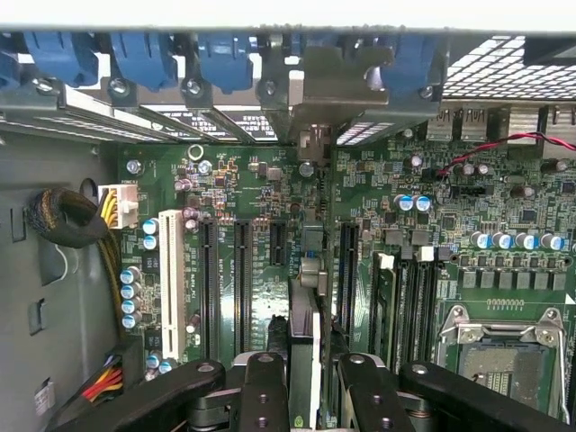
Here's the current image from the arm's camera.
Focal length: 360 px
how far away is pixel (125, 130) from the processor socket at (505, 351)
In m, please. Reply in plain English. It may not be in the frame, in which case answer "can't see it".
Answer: About 0.238 m, straight-line.
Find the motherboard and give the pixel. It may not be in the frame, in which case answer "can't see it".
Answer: (261, 193)
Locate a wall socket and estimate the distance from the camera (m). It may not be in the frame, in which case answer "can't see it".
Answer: can't see it
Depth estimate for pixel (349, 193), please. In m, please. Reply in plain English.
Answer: 0.204 m from the camera.
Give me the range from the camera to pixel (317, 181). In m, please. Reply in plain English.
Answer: It's roughly 0.203 m from the lens.
